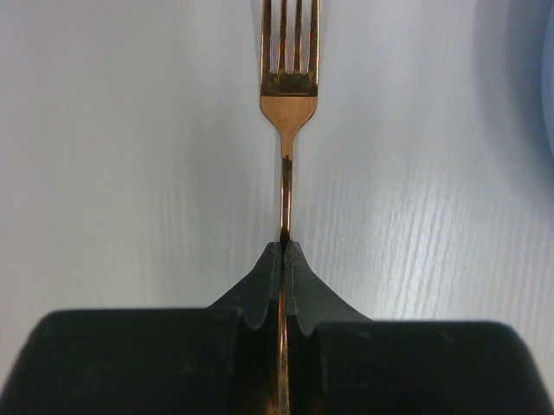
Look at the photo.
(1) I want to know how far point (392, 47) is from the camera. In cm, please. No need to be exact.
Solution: 14 cm
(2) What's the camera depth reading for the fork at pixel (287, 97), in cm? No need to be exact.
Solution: 14 cm
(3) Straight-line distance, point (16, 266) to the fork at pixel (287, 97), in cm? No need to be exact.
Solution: 15 cm
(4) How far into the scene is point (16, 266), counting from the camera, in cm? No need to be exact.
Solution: 16 cm
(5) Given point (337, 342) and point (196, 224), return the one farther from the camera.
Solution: Point (196, 224)
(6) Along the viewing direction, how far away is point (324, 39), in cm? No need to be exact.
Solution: 13 cm
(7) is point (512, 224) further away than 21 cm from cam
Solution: No
